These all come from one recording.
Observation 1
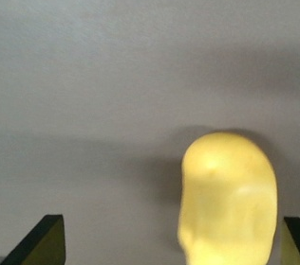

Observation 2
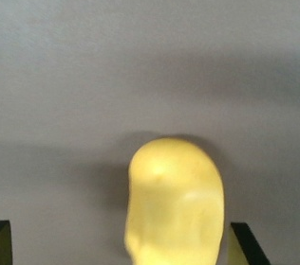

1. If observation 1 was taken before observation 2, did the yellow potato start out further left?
No.
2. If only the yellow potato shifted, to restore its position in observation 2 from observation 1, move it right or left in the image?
Left.
